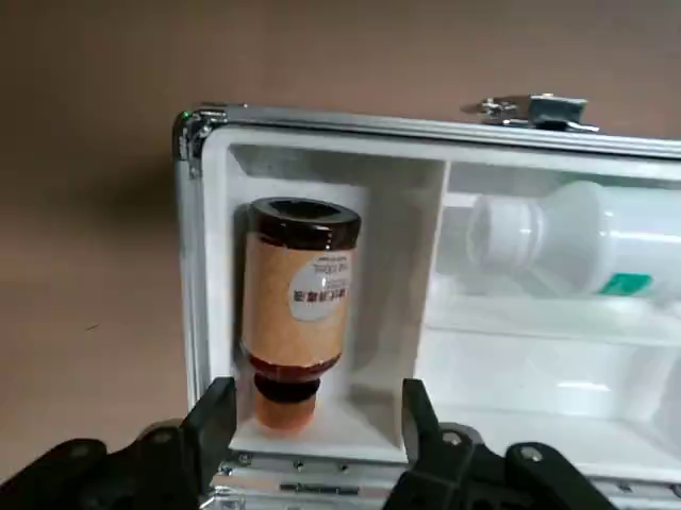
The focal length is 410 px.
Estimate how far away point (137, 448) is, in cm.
10.0
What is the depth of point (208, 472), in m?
0.12
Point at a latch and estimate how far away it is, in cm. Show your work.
Position in the image: (549, 112)
Edges: (530, 127), (532, 94)
Span in pixels = sqrt((532 - 530)**2 + (127 - 94)**2) = 33 px
True span ~ 1.0 cm
Depth = focal length * true span / span in pixels = 410 * 1.0 / 33 = 12.4 cm
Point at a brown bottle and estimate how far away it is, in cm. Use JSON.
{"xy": [301, 239], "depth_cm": 14.7}
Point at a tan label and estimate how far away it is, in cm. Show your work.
Position in the image: (296, 287)
Edges: (245, 297), (346, 308)
Span in pixels = sqrt((346 - 245)**2 + (308 - 297)**2) = 102 px
True span ~ 4.0 cm
Depth = focal length * true span / span in pixels = 410 * 4.0 / 102 = 16.1 cm
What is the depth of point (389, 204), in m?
0.18
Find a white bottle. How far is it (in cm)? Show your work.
Position in the image: (590, 238)
Edges: (573, 295), (576, 182)
Span in pixels = sqrt((576 - 573)**2 + (295 - 182)**2) = 113 px
True span ~ 4.3 cm
Depth = focal length * true span / span in pixels = 410 * 4.3 / 113 = 15.6 cm
